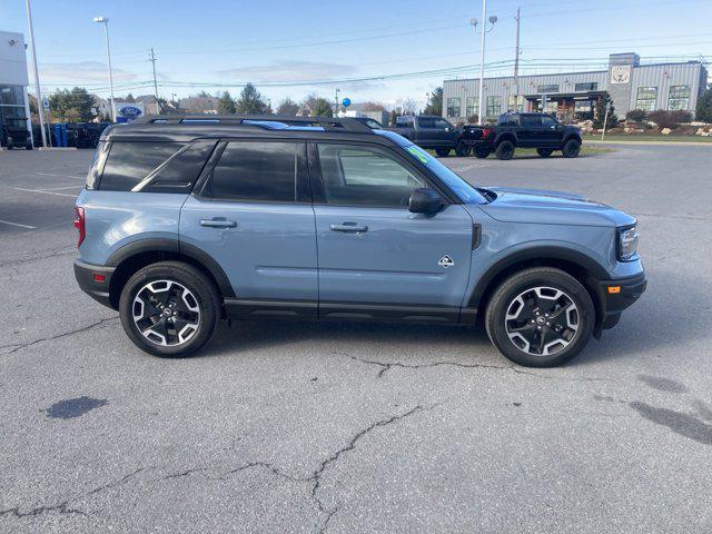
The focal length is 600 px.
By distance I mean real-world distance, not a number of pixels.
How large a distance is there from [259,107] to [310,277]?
241 feet

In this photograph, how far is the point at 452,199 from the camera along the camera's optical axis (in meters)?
4.41

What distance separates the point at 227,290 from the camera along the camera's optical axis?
4.57 meters

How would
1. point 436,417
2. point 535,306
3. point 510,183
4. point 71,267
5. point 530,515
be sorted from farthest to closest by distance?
point 510,183 → point 71,267 → point 535,306 → point 436,417 → point 530,515

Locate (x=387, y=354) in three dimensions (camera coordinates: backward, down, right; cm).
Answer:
(-475, 69, 25)

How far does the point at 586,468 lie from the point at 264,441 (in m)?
1.79

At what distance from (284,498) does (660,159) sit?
90.5ft

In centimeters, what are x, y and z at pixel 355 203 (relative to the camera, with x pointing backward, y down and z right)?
(-444, -47, 0)

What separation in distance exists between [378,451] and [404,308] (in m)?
1.33

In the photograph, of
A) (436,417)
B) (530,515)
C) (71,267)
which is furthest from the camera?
(71,267)

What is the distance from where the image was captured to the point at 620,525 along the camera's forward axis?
2.78 metres

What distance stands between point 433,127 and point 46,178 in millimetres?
16780

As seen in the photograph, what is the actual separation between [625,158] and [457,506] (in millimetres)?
27324

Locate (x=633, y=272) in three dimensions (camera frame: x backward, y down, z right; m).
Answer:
(-4.50, 0.04, 2.08)

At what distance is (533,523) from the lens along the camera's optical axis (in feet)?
9.15

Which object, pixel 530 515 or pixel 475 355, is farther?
pixel 475 355

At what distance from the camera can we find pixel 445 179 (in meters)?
4.58

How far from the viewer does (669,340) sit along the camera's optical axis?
508cm

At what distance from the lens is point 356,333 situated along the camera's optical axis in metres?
5.21

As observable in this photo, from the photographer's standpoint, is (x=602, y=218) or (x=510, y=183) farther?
(x=510, y=183)

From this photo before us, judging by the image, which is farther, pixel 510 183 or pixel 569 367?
pixel 510 183

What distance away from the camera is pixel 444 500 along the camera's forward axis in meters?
2.95

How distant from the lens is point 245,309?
4.60 m
